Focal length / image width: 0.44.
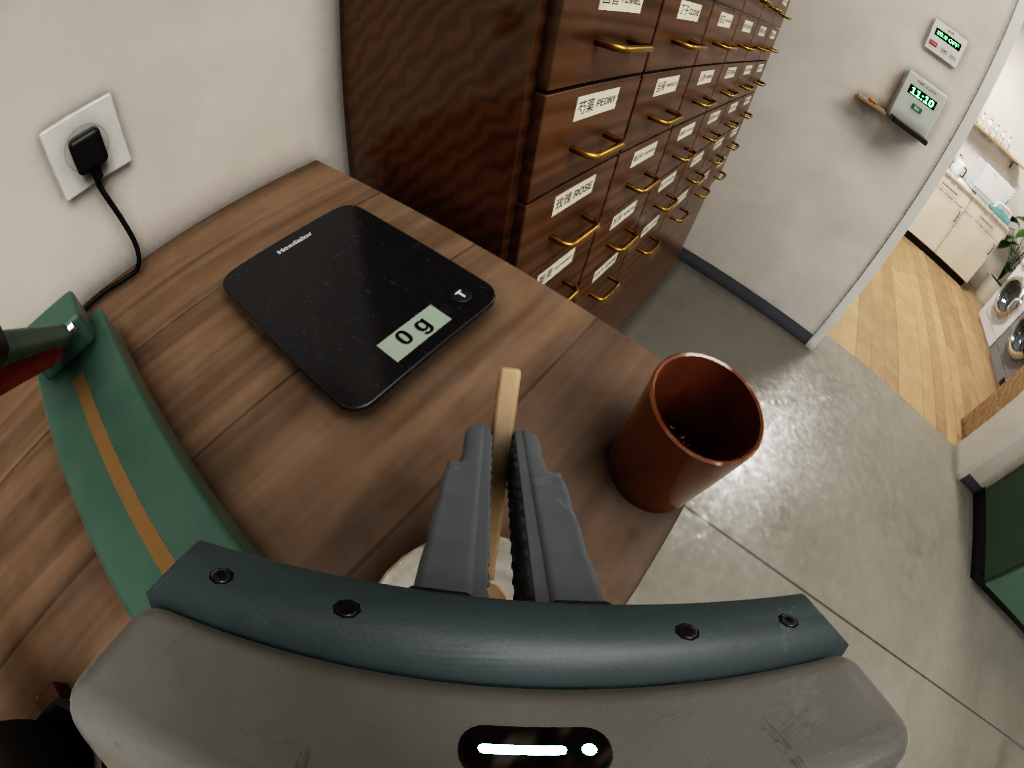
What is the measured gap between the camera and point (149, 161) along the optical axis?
328 millimetres

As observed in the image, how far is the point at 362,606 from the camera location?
0.211 feet

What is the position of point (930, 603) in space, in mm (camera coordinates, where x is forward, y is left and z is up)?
(1046, -1644, -862)

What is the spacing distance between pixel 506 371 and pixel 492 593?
0.110 metres

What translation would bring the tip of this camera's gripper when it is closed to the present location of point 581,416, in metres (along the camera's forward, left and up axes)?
(0.134, -0.059, 0.007)

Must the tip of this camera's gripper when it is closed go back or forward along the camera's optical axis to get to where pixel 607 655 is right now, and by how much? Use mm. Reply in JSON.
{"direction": "back", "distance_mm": 145}

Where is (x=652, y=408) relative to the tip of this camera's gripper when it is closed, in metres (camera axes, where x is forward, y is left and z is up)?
(0.035, -0.084, 0.018)

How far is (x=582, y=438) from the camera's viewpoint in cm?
32.8

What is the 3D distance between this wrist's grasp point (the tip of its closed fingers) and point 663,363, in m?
0.120

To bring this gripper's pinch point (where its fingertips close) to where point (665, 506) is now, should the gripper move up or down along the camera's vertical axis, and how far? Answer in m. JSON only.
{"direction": "down", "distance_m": 0.052}

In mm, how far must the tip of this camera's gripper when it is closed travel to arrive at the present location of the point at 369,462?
131

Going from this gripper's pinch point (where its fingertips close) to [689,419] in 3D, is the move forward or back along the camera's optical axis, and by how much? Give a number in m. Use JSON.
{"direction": "forward", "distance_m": 0.107}

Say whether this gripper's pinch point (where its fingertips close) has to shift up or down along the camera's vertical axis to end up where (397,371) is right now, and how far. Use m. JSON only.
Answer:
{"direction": "up", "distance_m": 0.041}

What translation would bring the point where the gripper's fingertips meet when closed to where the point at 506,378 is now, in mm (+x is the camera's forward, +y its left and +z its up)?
(-5, -3, 34)

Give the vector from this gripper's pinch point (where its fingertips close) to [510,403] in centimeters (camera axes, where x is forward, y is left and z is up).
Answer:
(-0.5, -0.5, 2.3)

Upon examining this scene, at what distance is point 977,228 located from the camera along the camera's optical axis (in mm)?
2304

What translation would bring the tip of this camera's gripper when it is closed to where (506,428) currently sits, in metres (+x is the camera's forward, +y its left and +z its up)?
(-0.004, -0.003, 0.012)

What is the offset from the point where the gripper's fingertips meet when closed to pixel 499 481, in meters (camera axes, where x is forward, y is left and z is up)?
(-0.004, 0.000, -0.013)
